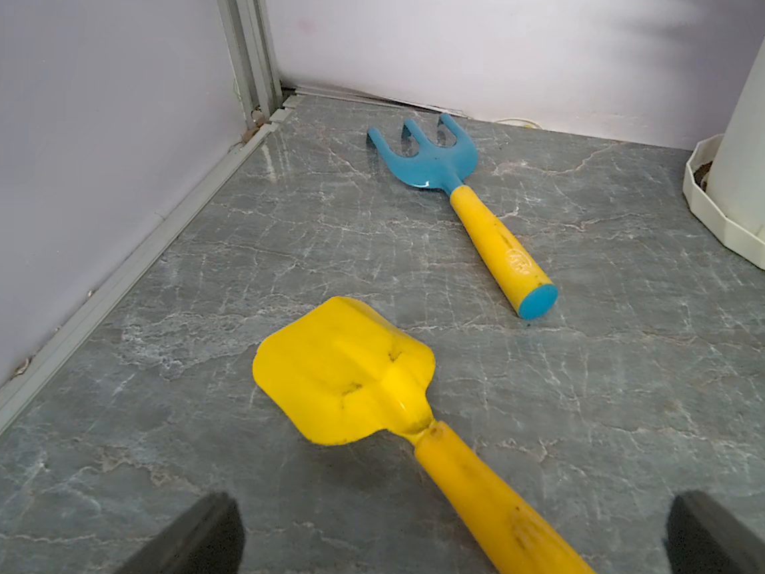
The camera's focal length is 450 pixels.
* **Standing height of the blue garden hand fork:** 2.4 centimeters.
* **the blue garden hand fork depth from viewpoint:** 24.7 centimeters.
